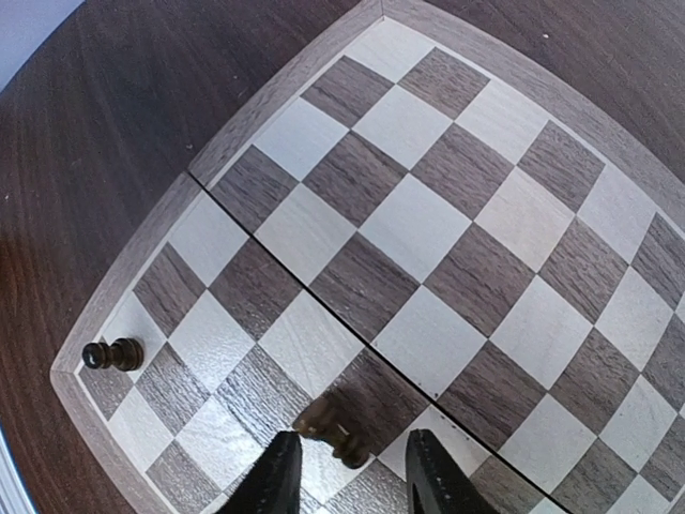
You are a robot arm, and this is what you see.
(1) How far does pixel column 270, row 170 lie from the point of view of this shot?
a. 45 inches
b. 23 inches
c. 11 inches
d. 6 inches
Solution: d
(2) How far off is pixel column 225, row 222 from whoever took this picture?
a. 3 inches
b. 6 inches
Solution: b
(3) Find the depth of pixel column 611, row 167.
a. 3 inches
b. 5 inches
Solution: b
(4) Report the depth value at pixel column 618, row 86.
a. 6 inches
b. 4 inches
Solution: a
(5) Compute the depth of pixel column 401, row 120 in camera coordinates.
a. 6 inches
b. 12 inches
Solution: a
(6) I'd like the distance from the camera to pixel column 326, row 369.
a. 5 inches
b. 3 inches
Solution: a
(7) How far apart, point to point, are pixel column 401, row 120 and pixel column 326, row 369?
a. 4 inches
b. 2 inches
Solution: a
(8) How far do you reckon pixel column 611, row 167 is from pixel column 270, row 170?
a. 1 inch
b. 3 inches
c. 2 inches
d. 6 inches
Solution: d
